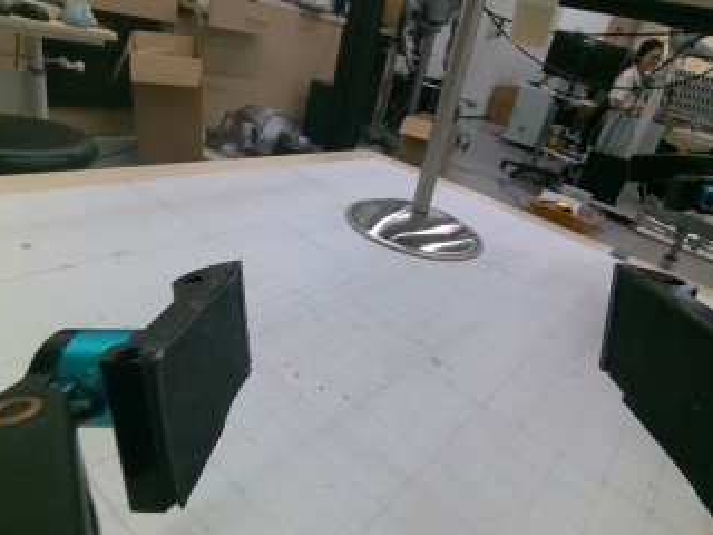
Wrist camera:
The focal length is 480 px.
distant one of the stand at (413, 230), the surface at (65, 203): stand at (413, 230)
farther one between the surface at (290, 41) and the surface at (199, 181): surface at (290, 41)
nearer of the surface at (379, 366) and the surface at (219, 81): surface at (379, 366)
